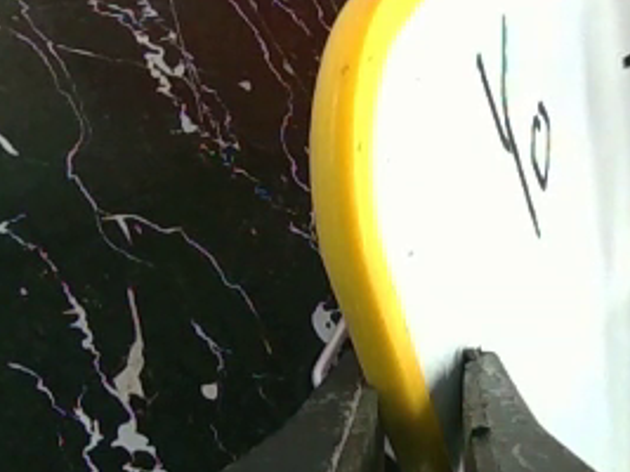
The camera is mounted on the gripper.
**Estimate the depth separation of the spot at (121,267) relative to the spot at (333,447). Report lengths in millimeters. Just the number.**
185

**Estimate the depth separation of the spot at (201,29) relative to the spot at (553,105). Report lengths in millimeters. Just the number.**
168

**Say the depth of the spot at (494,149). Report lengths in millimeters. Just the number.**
155

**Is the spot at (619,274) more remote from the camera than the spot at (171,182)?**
nope

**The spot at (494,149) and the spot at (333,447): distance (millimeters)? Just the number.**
72

